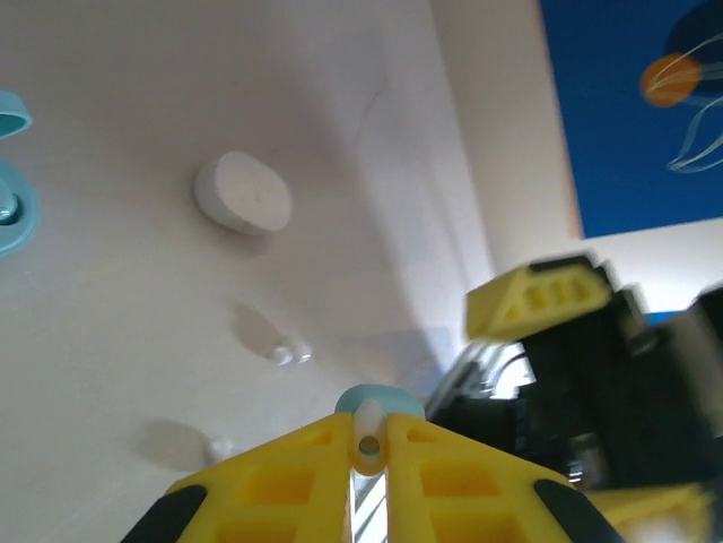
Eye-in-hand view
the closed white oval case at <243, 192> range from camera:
24.9 cm
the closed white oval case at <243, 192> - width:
4.3 cm
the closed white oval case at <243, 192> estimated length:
6.0 cm
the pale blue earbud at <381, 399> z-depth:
9.8 cm
